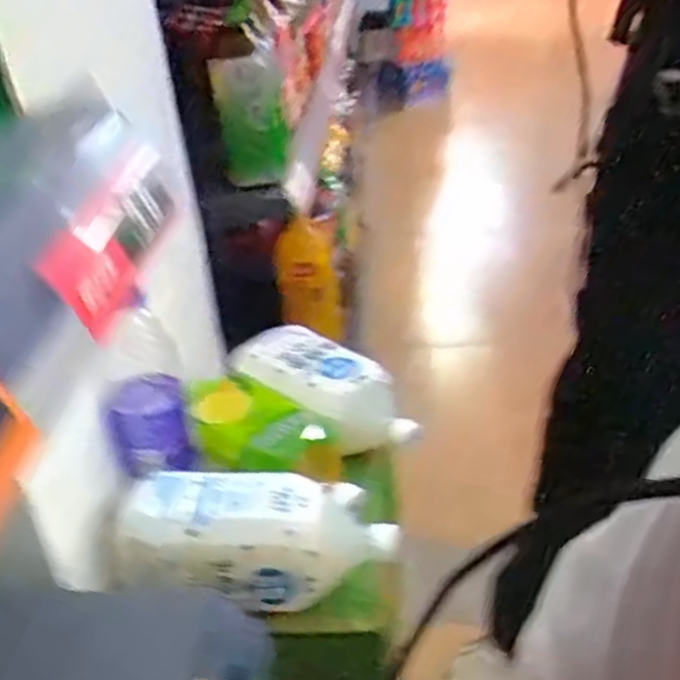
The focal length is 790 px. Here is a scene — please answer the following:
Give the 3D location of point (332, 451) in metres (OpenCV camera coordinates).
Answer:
(-0.007, 0.103, 0.717)

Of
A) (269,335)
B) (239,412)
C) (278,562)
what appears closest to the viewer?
(278,562)

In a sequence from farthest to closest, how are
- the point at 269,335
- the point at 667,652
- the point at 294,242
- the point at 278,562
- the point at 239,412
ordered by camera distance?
the point at 294,242 > the point at 269,335 > the point at 239,412 > the point at 278,562 > the point at 667,652

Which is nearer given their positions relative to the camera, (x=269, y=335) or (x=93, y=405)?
(x=93, y=405)

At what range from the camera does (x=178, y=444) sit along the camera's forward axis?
64.1 centimetres

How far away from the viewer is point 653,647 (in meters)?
0.255

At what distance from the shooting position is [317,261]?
4.441 feet

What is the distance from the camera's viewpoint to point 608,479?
0.776 metres

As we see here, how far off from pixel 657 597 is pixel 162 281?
0.821m

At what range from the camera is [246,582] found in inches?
23.23

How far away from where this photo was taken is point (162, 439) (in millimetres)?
638

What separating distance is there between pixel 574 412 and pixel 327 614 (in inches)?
13.33

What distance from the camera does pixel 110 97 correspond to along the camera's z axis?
0.910 meters

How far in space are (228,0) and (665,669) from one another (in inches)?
37.68

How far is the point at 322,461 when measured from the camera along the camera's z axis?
2.277ft

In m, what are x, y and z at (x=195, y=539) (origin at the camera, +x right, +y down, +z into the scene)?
(-0.110, 0.153, 0.592)

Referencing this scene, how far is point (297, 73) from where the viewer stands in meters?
1.401

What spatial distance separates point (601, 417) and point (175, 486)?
16.51 inches

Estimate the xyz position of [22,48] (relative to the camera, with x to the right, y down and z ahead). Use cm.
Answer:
(-34.2, -31.3, 86.2)

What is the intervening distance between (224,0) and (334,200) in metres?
0.585

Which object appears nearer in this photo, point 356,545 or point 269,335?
point 356,545

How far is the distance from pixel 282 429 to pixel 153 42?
46.1 cm

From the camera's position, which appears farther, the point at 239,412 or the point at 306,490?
the point at 239,412
